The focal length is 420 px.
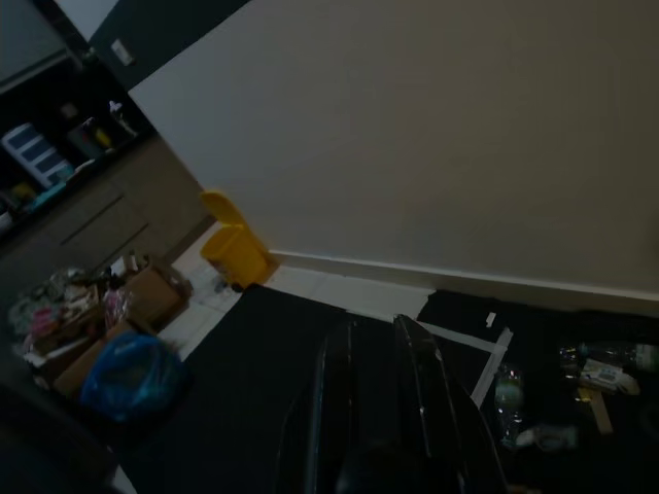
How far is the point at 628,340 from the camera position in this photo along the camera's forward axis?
0.905m

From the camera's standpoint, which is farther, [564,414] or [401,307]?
[401,307]

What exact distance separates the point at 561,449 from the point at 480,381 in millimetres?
251

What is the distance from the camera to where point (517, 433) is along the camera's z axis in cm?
87.2

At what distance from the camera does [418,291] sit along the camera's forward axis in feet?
4.641

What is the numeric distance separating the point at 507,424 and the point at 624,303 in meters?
0.389

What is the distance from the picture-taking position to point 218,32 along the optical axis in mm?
1110

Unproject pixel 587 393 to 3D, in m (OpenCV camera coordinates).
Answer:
(0.537, 0.314, 0.870)

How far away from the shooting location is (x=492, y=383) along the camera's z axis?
3.329ft

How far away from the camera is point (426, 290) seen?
4.555ft

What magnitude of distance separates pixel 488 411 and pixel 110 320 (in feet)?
4.826

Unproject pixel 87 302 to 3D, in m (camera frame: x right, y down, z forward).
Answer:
(-1.046, 0.243, 1.759)

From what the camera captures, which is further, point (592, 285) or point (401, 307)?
point (401, 307)

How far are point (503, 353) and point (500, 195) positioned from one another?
41.9 cm

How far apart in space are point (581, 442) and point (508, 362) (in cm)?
24.4

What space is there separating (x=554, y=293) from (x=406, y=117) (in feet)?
1.895

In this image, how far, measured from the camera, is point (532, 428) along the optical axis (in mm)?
849

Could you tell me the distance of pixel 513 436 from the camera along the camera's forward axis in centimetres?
86.6

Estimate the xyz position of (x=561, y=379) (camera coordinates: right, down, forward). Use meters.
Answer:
(0.513, 0.301, 0.926)

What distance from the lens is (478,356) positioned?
1.110 metres

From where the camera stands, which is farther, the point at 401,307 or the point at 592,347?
the point at 401,307
